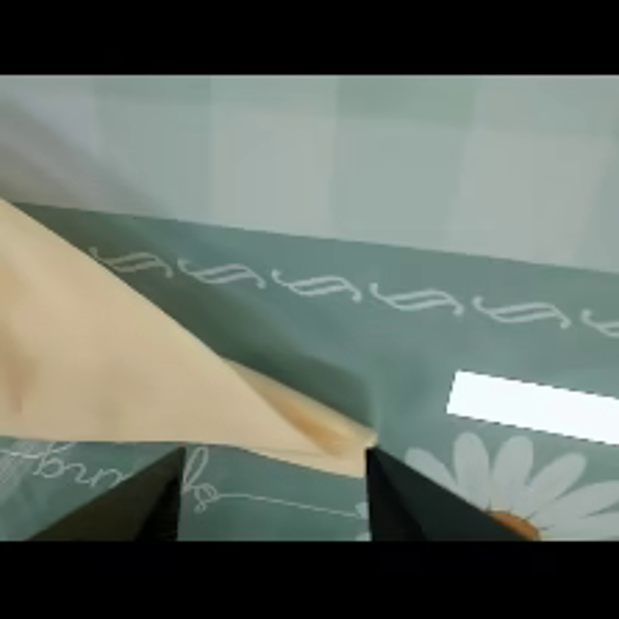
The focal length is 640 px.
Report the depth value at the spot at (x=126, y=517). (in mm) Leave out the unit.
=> 137
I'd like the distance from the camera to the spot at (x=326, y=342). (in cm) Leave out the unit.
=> 24.4
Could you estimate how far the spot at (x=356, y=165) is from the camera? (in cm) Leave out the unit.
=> 20.9
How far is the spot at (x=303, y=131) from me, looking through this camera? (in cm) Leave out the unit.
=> 20.6
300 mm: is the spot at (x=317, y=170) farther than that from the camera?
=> no
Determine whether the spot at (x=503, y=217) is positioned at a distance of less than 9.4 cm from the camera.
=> no
